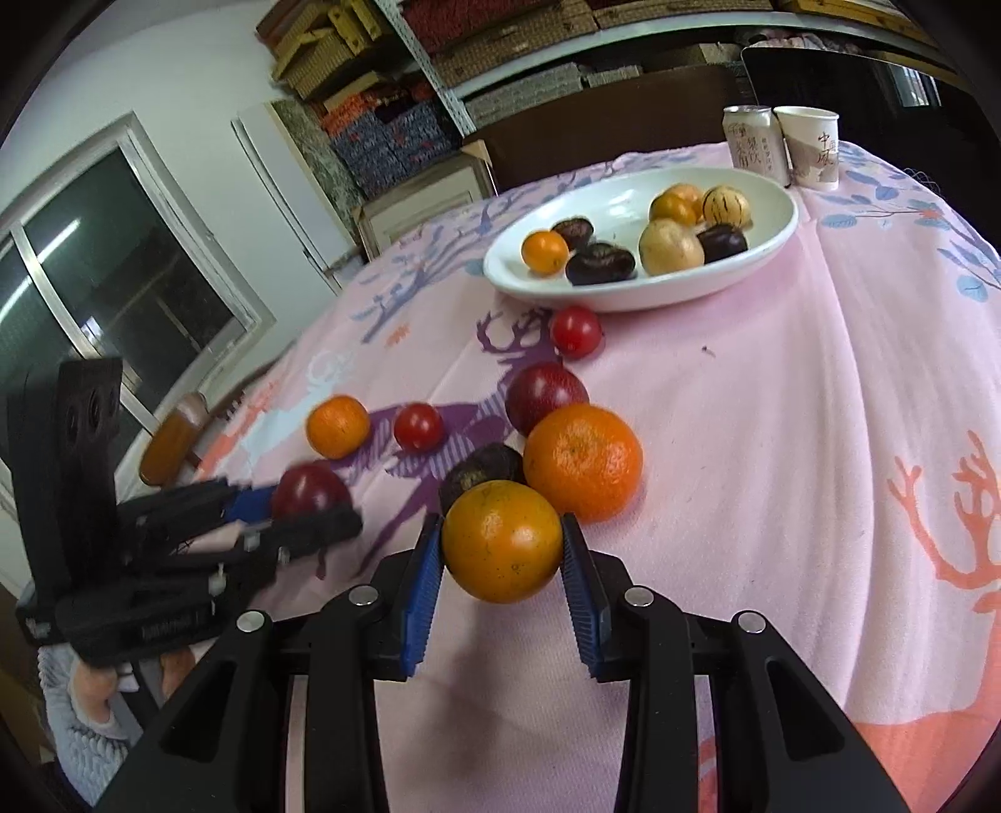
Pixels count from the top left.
Q1. Given the white plate and the pink tablecloth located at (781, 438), return the one farther from the camera.
A1. the white plate

Q2. Estimate the cherry tomato's real width, not how big it looks in the image.
A2. 0.029 m

Q3. I want to know how far the dark wrinkled fruit is from the camera.
A3. 0.165 m

Q4. Figure out whether the cherry tomato or the can is nearer the camera.
A4. the cherry tomato

